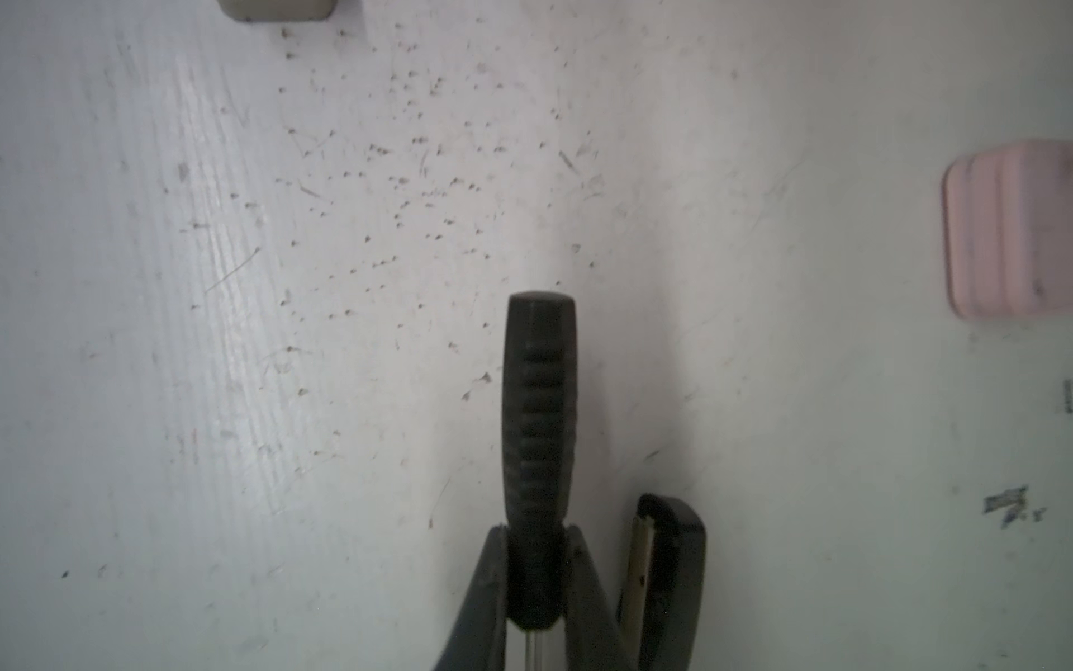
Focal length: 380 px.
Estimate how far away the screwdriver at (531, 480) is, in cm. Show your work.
Real span: about 1.4 cm
Endpoints: (503, 480), (570, 482)
Span in the image = sqrt((570 - 503)^2 + (482 - 480)^2) = 67 px
Depth = focal length * real span / span in the image = 380 * 1.4 / 67 = 7.9 cm
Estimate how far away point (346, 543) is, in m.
0.129
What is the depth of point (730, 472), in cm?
17.7
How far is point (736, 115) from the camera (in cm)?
17.6
